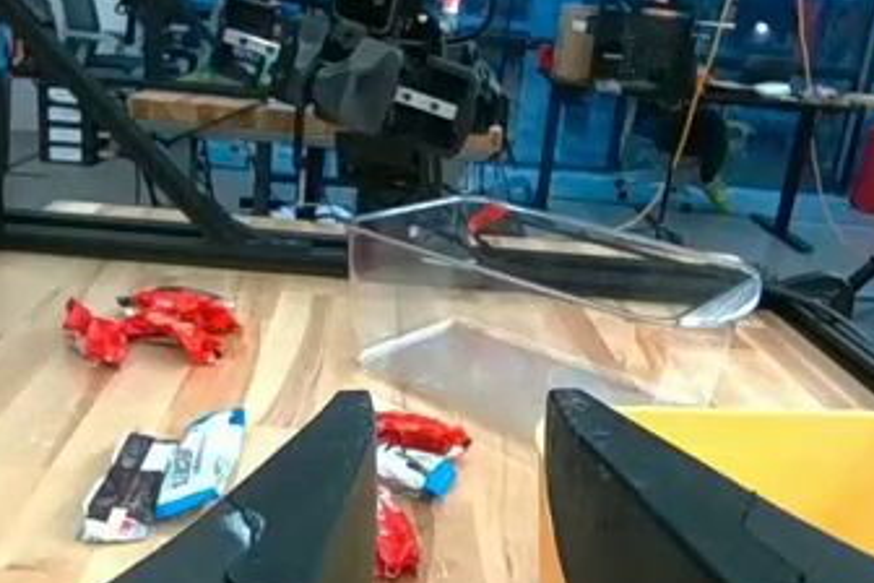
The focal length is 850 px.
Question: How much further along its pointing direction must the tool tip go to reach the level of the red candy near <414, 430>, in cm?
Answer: 31.3 centimetres.

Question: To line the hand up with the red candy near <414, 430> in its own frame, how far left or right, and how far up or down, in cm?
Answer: Left: 0.4 centimetres; down: 17.8 centimetres.

